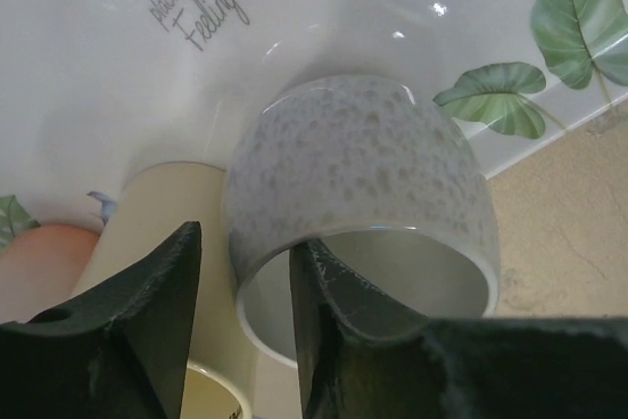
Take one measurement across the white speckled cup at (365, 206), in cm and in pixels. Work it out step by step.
True size: about 8.0 cm
Endpoints: (230, 243), (483, 175)
Size in pixels = sqrt((483 - 230)^2 + (243 - 175)^2) = 262 px
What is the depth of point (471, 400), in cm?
3.0
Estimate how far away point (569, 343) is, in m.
0.033
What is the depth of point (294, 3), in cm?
16.7
